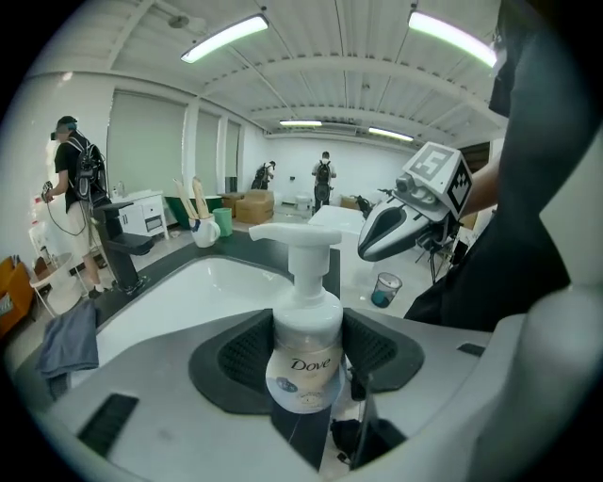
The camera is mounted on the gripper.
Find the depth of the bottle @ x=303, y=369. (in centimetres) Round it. Roughly 7 cm from the viewpoint.
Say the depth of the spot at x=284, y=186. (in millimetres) Somewhere near 4767 mm.
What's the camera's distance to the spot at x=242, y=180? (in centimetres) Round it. Close to 396 cm.
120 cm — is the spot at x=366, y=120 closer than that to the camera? No
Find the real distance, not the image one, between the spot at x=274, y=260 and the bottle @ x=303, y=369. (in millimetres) Just about 314 mm.
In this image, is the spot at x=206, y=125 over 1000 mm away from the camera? Yes
